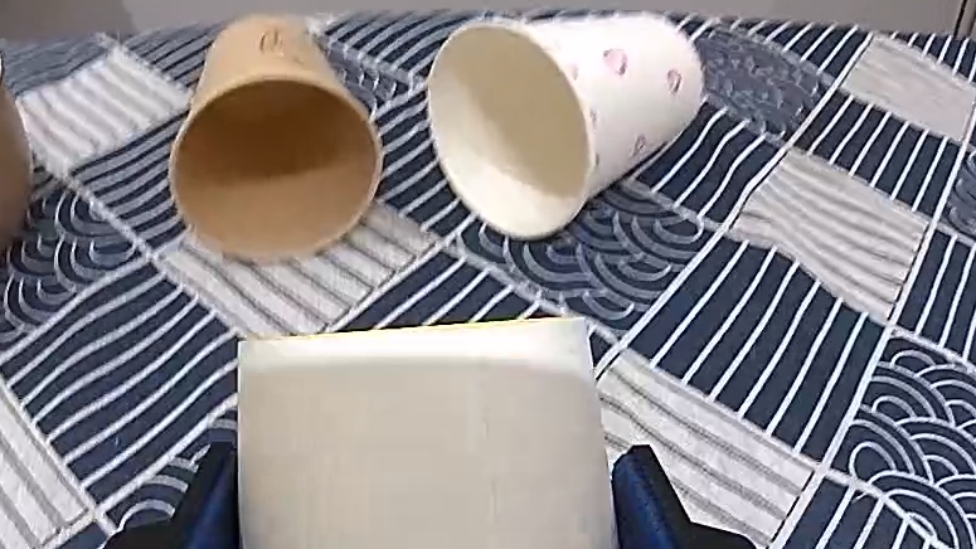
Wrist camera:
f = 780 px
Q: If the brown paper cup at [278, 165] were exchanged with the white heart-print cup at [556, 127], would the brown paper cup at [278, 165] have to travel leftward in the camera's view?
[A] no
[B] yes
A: [A]
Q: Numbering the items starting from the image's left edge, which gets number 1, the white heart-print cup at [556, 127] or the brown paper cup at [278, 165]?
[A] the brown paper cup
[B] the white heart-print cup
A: [A]
